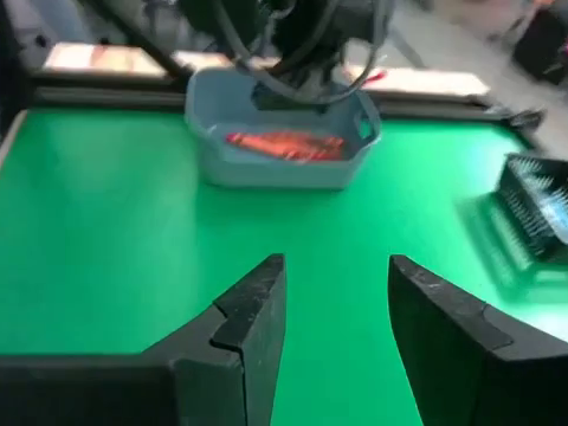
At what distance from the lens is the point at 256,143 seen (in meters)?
0.475

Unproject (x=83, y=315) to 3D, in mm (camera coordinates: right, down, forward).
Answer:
(-156, 80, 310)

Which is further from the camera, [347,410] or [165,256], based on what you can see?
[165,256]

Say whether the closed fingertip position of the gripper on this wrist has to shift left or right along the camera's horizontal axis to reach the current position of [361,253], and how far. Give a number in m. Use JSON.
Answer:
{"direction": "right", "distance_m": 0.063}

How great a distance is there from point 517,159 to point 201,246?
411 millimetres

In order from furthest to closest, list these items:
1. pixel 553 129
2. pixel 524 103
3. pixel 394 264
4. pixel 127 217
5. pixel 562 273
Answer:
pixel 524 103
pixel 553 129
pixel 562 273
pixel 127 217
pixel 394 264

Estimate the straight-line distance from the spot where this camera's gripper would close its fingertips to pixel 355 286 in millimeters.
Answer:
266

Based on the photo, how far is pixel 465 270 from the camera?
0.398m

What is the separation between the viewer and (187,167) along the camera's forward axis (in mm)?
449

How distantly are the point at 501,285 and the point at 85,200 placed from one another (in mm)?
434

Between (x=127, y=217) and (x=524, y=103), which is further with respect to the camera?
(x=524, y=103)

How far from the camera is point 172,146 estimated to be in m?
0.471

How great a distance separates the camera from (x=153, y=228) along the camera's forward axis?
1.246ft

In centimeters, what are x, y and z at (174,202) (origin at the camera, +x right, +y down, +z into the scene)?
(-11.3, -1.1, 40.8)

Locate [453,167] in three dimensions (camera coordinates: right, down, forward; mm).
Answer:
(239, -64, 527)

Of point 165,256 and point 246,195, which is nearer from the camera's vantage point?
point 165,256

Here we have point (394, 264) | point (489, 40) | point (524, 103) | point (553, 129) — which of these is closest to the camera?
point (394, 264)

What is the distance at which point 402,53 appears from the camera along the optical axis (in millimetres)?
2986

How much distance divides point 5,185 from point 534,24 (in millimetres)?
3798

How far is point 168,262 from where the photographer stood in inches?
14.01

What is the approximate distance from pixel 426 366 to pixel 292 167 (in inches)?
13.33

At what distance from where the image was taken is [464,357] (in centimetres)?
6.5

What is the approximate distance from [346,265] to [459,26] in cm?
421.6

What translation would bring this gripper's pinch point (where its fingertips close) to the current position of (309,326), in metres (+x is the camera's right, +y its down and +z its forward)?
(0.004, 0.079, 0.220)

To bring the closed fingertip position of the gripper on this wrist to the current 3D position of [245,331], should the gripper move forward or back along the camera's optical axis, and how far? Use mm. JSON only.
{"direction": "back", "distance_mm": 44}

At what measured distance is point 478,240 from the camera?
1.415ft

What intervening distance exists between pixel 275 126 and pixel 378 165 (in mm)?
146
